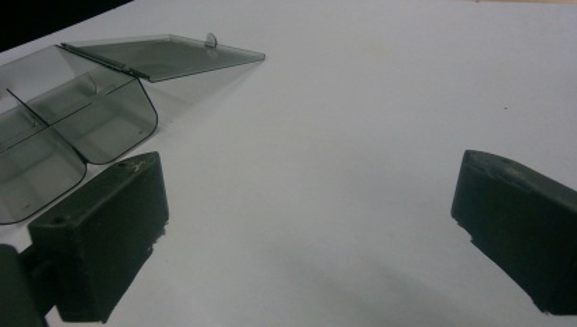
Input: I want to know how far pixel (139, 21) is from pixel (227, 29).
(A) 20.2 centimetres (B) 2.7 centimetres (C) 5.3 centimetres (D) 10.3 centimetres
Output: A
Input: How far back from the lens is pixel (198, 82)?
(A) 28.8 centimetres (B) 16.7 centimetres
Output: A
Input: Which of pixel (351, 23) and pixel (496, 194) is the camera farther from?
(A) pixel (496, 194) (B) pixel (351, 23)
Output: B
Input: How far is pixel (438, 126) to pixel (496, 194)?
(A) 7.2 centimetres (B) 12.8 centimetres
Output: B
Input: For this image, determine the depth of pixel (139, 21).
(A) 19.4 centimetres (B) 48.2 centimetres (C) 30.6 centimetres
Output: B
